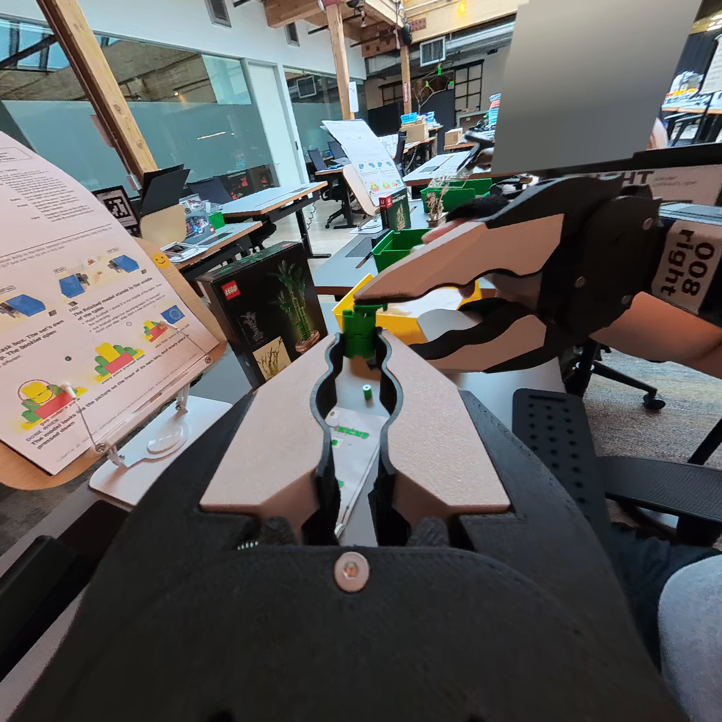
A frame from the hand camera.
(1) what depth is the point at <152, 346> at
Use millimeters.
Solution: The point at <152, 346> sits about 473 mm away.
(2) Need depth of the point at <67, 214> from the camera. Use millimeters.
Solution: Approximately 418 mm.
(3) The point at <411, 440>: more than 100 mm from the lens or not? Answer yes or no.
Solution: no
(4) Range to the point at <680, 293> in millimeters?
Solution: I'd say 150 mm.
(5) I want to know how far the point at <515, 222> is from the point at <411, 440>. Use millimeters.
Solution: ~112 mm
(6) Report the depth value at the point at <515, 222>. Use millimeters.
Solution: Close to 133 mm.
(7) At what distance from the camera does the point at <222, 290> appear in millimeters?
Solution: About 487 mm.
